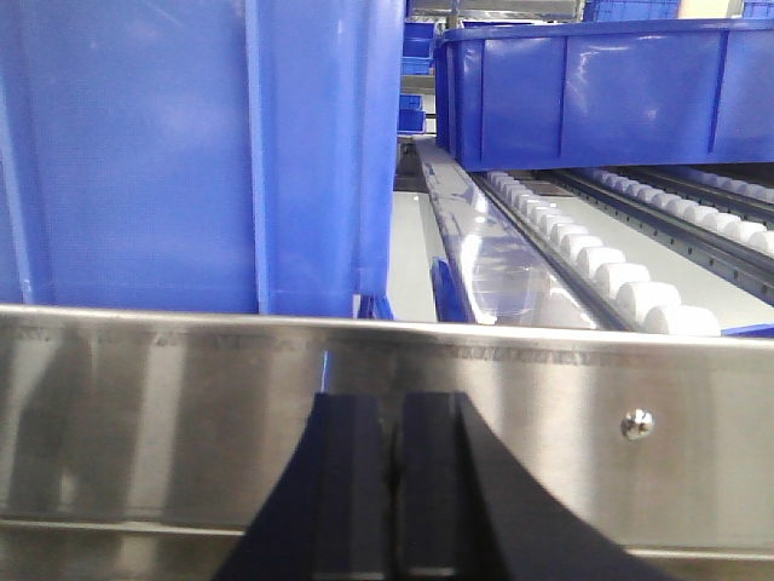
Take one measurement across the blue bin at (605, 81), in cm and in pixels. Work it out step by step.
Real size: about 16.7 cm
Opposite edges: (603, 23), (608, 164)
Apparent size = sqrt((608 - 603)^2 + (164 - 23)^2) = 141 px
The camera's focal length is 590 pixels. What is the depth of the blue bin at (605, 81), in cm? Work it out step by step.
Distance from the camera = focal length * real size / apparent size = 590 * 16.7 / 141 = 69.9 cm
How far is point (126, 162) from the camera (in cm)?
18.8
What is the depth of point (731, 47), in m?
0.696
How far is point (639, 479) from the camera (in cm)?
19.7
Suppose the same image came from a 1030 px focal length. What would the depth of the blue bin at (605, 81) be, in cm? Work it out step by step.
Distance from the camera = focal length * real size / apparent size = 1030 * 16.7 / 141 = 122.0 cm
